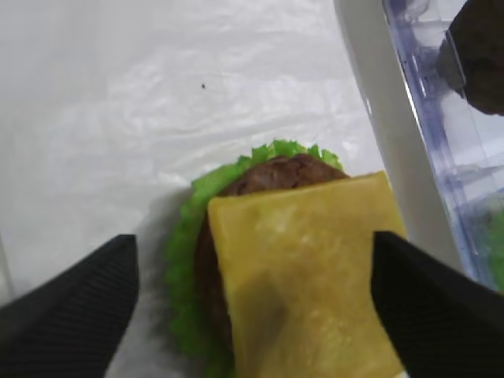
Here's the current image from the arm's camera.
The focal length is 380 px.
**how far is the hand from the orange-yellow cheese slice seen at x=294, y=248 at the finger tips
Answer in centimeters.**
3.5 centimeters.

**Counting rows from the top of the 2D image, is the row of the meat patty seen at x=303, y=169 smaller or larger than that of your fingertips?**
Smaller.

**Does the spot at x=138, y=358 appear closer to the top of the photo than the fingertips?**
No.

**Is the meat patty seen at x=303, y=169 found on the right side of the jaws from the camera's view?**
Yes.

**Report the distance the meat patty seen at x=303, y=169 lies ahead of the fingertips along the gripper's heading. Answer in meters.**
0.052 meters.

